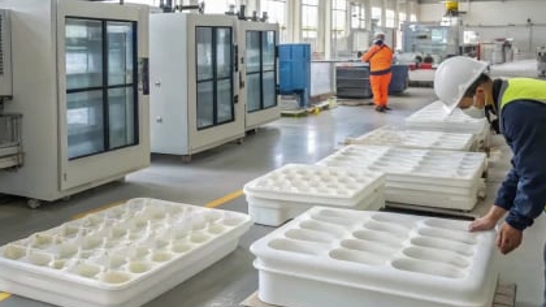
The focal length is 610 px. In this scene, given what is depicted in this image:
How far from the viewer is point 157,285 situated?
12.5 ft

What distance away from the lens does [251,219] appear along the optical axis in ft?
16.6

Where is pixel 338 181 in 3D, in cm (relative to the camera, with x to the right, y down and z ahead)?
(58, 25, 575)

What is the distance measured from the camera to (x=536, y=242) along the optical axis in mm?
5287

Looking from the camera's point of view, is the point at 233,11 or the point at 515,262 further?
the point at 233,11

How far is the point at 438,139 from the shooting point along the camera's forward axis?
7993 millimetres

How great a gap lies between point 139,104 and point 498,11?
39.4 meters

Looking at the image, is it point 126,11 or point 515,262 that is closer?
point 515,262

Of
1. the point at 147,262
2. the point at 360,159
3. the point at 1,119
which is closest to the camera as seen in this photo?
the point at 147,262

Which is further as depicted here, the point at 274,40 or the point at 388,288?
the point at 274,40

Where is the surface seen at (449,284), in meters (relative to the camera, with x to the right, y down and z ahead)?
(0.78, 0.59, 2.98)

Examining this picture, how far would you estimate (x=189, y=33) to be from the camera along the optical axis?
810 cm

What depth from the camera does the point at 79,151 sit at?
20.2ft

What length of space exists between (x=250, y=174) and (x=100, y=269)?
160 inches

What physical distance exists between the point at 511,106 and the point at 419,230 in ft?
3.83

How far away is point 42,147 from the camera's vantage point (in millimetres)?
5615

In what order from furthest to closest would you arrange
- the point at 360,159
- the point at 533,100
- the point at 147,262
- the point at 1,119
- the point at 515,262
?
the point at 360,159 > the point at 1,119 > the point at 515,262 > the point at 147,262 > the point at 533,100

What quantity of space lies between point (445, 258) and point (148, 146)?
432cm

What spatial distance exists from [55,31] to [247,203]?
96.7 inches

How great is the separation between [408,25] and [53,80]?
66.7 feet

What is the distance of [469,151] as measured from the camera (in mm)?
7960

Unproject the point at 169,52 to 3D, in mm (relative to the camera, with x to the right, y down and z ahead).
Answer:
(-1398, -1363, 8143)

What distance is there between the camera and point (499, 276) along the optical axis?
4480mm
